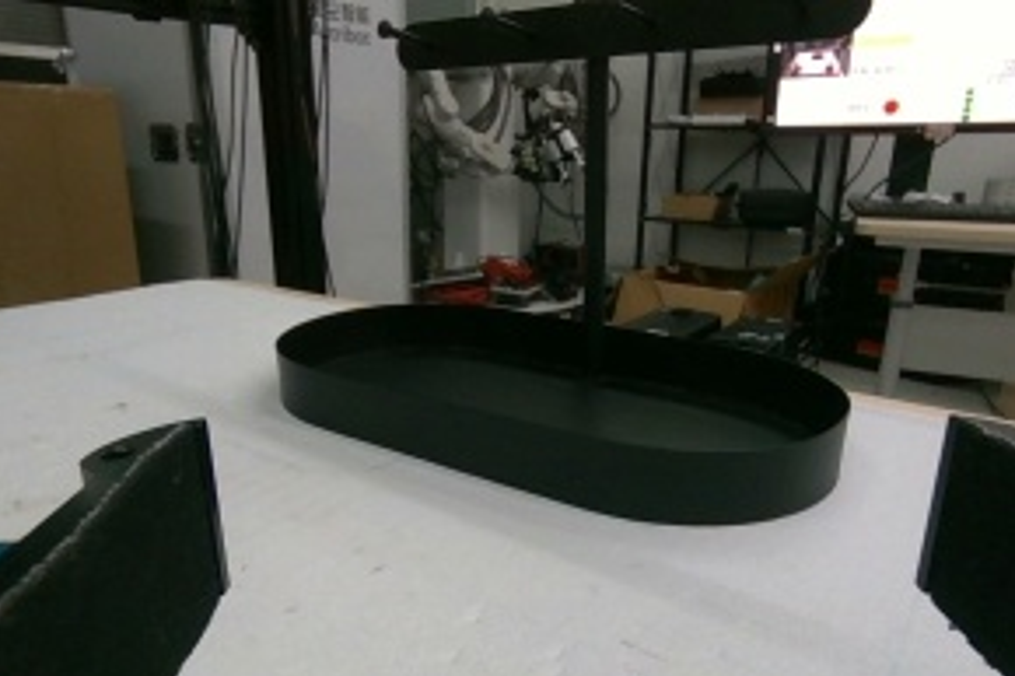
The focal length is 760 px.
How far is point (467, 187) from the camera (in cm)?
342.7
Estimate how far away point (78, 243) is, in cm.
192.8
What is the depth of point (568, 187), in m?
3.51
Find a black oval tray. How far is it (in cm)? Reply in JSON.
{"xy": [477, 380], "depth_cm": 44.2}
